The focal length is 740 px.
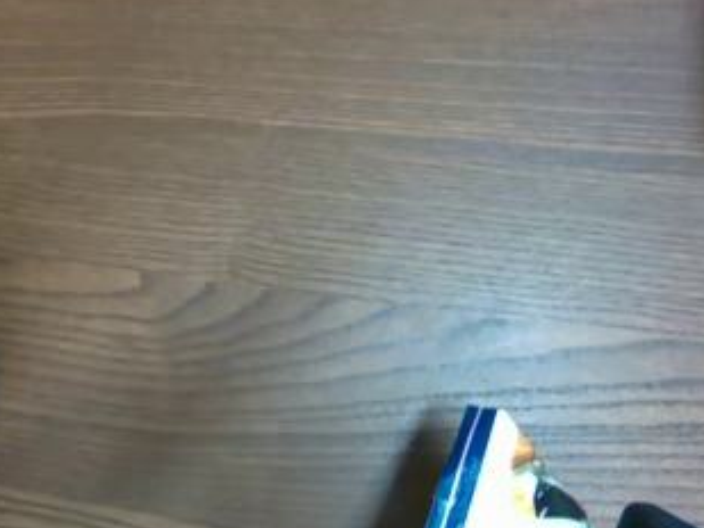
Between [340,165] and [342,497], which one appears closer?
[342,497]

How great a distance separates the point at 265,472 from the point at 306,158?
16.7 cm

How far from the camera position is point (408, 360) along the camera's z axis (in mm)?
383

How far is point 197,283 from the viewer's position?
38.7 centimetres

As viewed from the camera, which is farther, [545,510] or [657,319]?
[657,319]

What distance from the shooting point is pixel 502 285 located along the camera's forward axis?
0.39 m

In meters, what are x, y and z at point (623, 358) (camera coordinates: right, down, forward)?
(0.128, 0.046, 0.389)

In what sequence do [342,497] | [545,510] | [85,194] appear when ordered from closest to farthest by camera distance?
[545,510] < [342,497] < [85,194]

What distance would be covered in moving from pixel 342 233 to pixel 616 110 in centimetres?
15.4

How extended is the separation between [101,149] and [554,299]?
25.3 cm

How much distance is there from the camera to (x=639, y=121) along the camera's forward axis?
1.362ft

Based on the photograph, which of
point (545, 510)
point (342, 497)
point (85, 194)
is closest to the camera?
point (545, 510)

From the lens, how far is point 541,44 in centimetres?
42.3

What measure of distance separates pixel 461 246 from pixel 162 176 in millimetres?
163

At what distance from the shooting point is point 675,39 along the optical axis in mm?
425

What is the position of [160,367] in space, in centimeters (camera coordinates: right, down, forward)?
(-10.0, 5.4, 37.6)

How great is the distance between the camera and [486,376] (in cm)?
38.4

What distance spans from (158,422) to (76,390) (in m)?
0.05

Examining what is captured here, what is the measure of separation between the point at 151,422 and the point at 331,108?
0.19m

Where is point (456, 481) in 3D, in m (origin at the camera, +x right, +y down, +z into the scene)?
(0.040, 0.086, 0.303)

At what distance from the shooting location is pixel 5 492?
0.36m

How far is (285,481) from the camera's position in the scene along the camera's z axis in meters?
0.37
